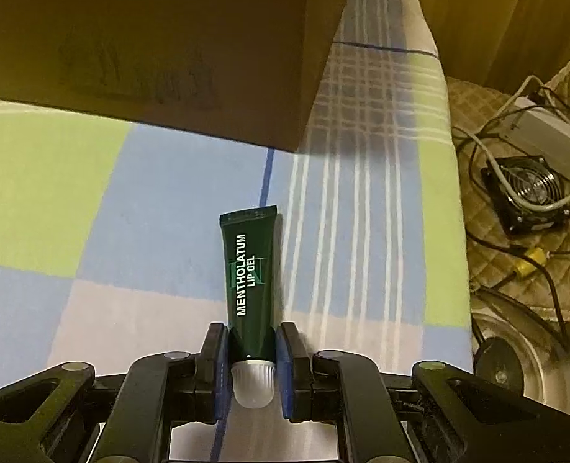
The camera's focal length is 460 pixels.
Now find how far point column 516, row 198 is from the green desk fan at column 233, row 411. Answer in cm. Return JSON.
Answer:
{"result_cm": null}
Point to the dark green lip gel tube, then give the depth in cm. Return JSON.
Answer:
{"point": [249, 274], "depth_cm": 17.1}
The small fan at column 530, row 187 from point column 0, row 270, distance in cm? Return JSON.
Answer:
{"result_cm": 61.3}
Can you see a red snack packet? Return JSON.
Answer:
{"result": false}
